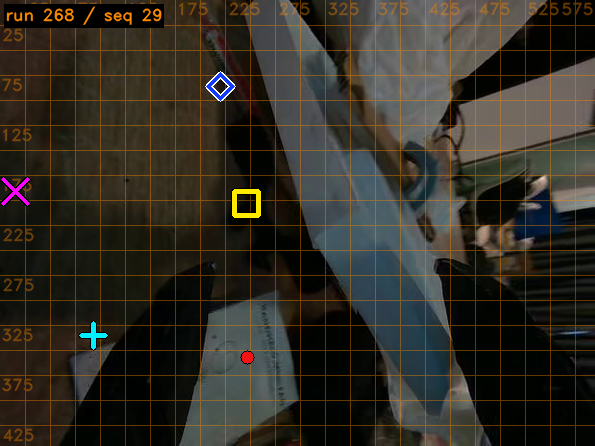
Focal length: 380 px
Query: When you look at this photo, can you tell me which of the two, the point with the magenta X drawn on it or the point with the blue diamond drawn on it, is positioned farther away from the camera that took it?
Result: point with the blue diamond drawn on it
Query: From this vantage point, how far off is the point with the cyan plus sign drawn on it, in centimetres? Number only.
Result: 11.5
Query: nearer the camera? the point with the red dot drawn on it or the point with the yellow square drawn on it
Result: point with the red dot drawn on it
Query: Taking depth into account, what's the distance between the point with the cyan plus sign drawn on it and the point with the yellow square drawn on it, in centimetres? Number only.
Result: 9.3
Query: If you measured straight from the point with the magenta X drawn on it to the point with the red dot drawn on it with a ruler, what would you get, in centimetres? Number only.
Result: 9.1
